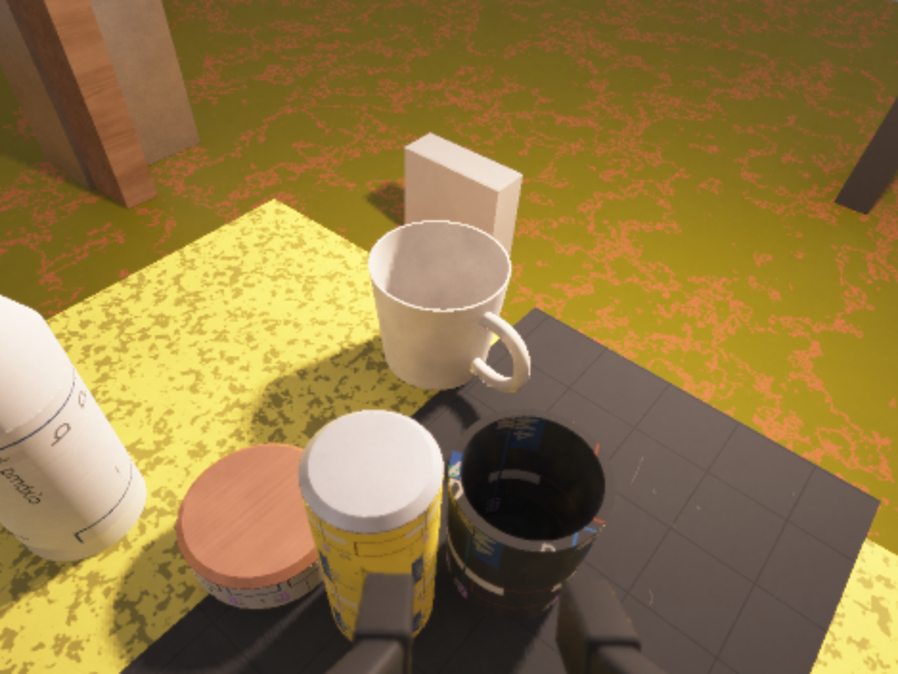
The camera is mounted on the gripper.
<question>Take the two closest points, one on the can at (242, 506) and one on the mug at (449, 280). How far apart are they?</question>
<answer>9 centimetres</answer>
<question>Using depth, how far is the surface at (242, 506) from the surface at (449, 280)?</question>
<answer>22 centimetres</answer>
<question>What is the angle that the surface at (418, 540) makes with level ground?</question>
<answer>90 deg</answer>
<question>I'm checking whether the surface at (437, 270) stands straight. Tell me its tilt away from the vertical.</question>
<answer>6 deg</answer>
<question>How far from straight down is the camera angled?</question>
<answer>45 deg</answer>
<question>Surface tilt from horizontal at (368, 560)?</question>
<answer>90 deg</answer>
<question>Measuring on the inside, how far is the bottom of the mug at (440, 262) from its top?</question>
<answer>8 centimetres</answer>
